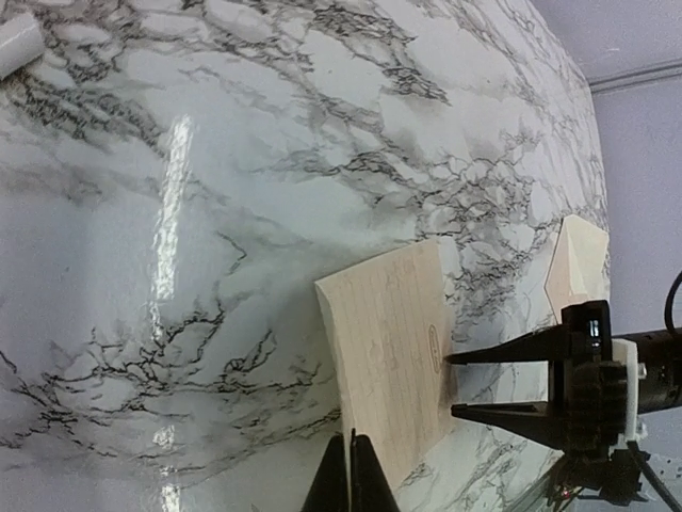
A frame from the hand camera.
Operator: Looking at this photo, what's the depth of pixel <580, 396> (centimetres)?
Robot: ~11.4 cm
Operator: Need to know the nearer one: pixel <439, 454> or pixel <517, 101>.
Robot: Pixel <439, 454>
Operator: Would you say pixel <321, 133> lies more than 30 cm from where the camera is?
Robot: No
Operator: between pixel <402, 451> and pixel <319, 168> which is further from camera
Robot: Pixel <402, 451>
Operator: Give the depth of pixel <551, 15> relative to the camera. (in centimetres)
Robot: ~46.1 cm
